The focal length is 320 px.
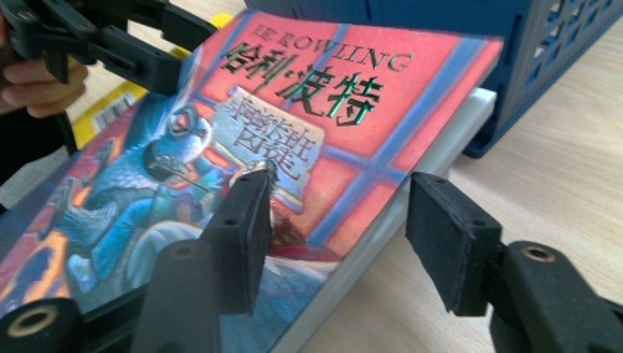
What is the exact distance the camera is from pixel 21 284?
14.5 cm

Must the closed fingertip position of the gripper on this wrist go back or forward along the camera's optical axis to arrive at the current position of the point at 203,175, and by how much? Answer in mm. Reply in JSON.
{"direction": "forward", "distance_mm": 33}

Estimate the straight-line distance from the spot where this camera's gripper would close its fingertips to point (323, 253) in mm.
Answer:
22

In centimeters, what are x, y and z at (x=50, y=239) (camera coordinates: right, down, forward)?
(-12.7, 3.1, 15.4)

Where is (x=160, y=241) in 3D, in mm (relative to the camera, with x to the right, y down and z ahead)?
(-63, 28, 133)

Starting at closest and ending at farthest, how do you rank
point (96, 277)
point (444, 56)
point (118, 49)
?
point (444, 56) → point (96, 277) → point (118, 49)

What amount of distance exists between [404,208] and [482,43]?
61 mm

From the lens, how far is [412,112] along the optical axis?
102 mm

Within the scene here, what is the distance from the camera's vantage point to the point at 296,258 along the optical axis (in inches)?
3.78

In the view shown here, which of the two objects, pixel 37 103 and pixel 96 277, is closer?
pixel 96 277

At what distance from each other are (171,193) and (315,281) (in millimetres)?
90

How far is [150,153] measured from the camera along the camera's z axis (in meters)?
0.165

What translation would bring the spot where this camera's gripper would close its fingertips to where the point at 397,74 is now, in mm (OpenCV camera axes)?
(23, -44, 6)

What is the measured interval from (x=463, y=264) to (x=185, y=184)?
0.119 metres

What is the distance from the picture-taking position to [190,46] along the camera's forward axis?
222mm

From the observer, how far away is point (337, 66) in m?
0.148

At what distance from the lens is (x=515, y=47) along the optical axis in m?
0.133

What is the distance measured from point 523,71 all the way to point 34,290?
0.809 feet

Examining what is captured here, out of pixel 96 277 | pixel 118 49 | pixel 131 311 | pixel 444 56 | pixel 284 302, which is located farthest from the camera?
pixel 118 49

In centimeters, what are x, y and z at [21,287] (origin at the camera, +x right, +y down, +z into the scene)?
(-13.1, 5.1, 14.4)

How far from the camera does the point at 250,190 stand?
0.282 feet

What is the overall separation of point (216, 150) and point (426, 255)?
0.104 m

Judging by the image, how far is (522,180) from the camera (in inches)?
6.75

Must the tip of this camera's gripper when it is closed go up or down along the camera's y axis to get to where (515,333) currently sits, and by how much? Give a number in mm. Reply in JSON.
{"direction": "down", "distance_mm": 24}

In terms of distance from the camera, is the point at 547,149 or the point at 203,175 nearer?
the point at 203,175

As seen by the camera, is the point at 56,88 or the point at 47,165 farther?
the point at 47,165

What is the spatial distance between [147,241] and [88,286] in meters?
0.030
